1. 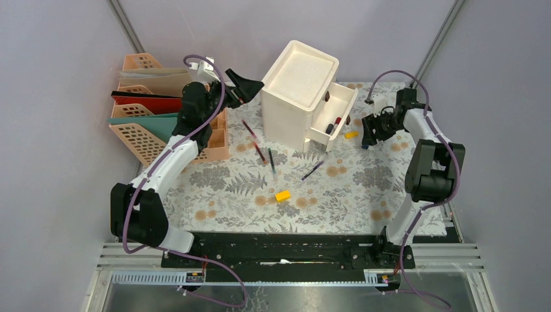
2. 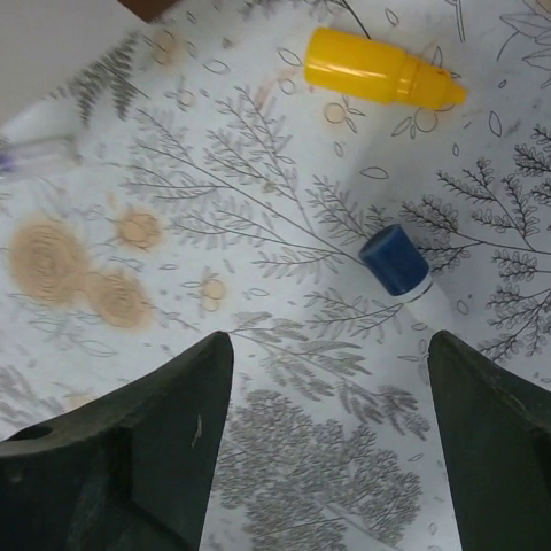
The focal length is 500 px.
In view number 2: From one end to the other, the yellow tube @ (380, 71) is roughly sixty-one millimetres.
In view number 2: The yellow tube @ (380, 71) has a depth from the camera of one hundred seventy-nine millimetres.
